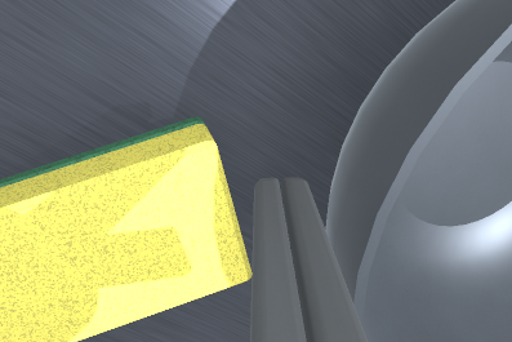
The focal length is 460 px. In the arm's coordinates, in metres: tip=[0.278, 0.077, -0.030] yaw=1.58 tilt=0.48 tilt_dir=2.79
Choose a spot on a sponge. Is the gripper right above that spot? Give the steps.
Sponge: pixel (96, 239)
Where the gripper would land: (220, 102)
Offset right in the picture: about -0.047 m
Offset up in the picture: about -0.035 m
Picture right, in the arm's axes = (cos(yaw), sin(yaw)) = (cos(1.58), sin(1.58)) = (-0.009, 1.000)
Picture up, in the arm's axes = (-sin(yaw), cos(yaw)) = (-1.000, -0.009)
Move = offset right * picture right + offset up * picture up = -0.047 * (-0.009, 1.000) + (-0.035) * (-1.000, -0.009) = (0.035, -0.047) m
Goal = tip + move = (0.278, 0.077) + (0.035, -0.047) = (0.313, 0.030) m
Length of the move = sqrt(0.035^2 + (-0.047)^2) = 0.059 m
Lined up (within 0.02 m)? 0.059 >= 0.02, so no
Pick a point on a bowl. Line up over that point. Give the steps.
Bowl: pixel (490, 200)
Where the gripper would land: (220, 102)
Offset right in the picture: about 0.122 m
Offset up in the picture: about -0.055 m
Picture right, in the arm's axes = (cos(yaw), sin(yaw)) = (cos(1.58), sin(1.58)) = (-0.009, 1.000)
Picture up, in the arm's axes = (-sin(yaw), cos(yaw)) = (-1.000, -0.009)
Move = offset right * picture right + offset up * picture up = 0.122 * (-0.009, 1.000) + (-0.055) * (-1.000, -0.009) = (0.054, 0.122) m
Goal = tip + move = (0.278, 0.077) + (0.054, 0.122) = (0.332, 0.199) m
Length of the move = sqrt(0.054^2 + 0.122^2) = 0.133 m
Lined up before moving (within 0.02 m)? 0.133 >= 0.02, so no
